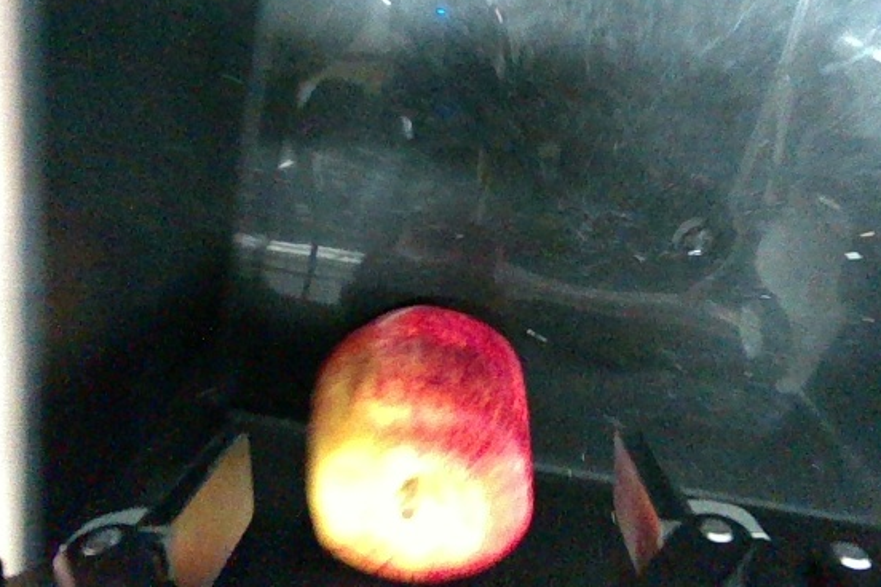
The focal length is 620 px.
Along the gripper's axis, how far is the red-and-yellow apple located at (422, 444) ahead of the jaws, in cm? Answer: About 0.5 centimetres
